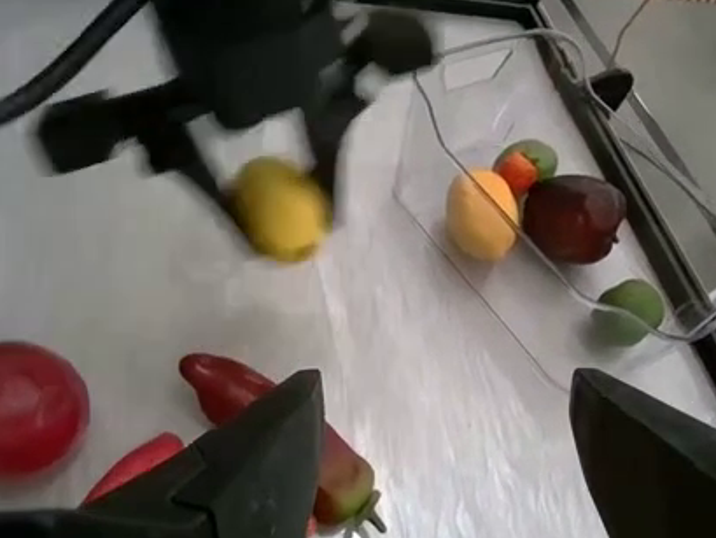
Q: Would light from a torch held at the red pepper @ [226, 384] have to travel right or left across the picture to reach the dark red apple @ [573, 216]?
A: right
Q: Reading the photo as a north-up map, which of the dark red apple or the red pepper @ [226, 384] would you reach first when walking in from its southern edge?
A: the red pepper
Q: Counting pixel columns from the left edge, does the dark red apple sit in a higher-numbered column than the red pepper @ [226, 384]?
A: yes
